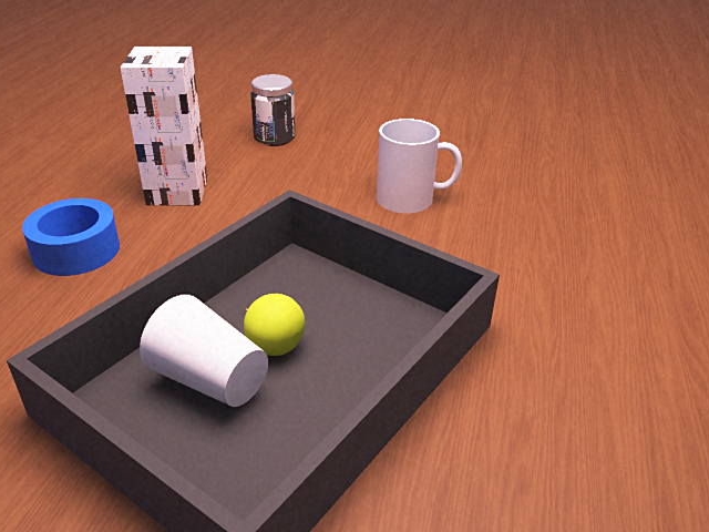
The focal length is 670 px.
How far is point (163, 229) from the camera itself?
92.9 centimetres

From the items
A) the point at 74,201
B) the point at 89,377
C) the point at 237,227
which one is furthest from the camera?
the point at 74,201

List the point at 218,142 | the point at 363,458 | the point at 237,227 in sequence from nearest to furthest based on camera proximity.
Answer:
1. the point at 363,458
2. the point at 237,227
3. the point at 218,142

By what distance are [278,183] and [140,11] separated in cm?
102.0

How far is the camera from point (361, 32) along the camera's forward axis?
5.433 feet

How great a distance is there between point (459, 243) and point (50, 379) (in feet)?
1.776

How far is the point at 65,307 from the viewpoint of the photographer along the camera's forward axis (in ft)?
2.591

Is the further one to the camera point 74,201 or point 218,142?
point 218,142

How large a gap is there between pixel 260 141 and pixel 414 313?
493mm

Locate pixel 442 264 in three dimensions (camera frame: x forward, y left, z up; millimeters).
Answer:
(762, -99, 2)

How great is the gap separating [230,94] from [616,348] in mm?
890

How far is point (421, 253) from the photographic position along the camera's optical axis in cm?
77.3

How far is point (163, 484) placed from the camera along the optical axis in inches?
20.25

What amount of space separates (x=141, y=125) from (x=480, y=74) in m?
0.796

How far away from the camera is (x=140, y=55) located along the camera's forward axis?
2.926ft

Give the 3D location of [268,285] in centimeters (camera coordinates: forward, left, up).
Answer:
(82.9, 10.6, -2.4)

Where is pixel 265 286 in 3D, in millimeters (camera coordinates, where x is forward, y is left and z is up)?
(827, 110, -25)

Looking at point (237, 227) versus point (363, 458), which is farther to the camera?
point (237, 227)

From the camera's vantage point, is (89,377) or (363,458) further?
(89,377)

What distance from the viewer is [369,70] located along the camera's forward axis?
1.446m

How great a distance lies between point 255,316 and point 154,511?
21.4 cm

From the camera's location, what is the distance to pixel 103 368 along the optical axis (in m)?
0.700

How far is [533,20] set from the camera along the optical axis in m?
1.759
